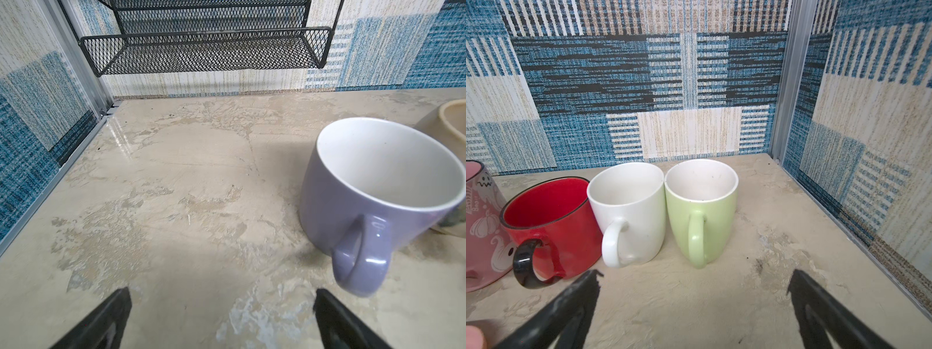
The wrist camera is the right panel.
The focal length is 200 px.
### What's the horizontal offset of the white mug located at (630, 211) from the tool tip in this view? No need to be exact.
6 cm left

### Along the gripper's pointing direction, would the green mug located at (701, 208) lie beyond a 20 cm advance? Yes or no?
No

### What is the projected distance from the fingertips to the white mug located at (630, 211) along the approach direction? No need to be exact.
About 9 cm

